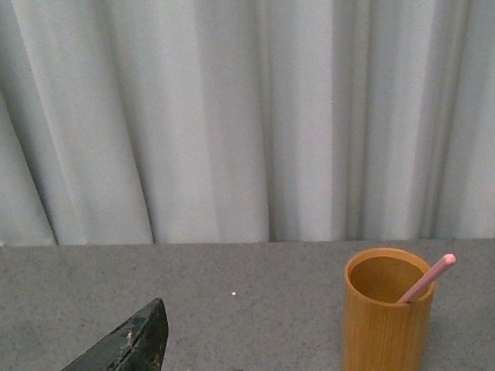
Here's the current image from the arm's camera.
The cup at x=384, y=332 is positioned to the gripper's right.
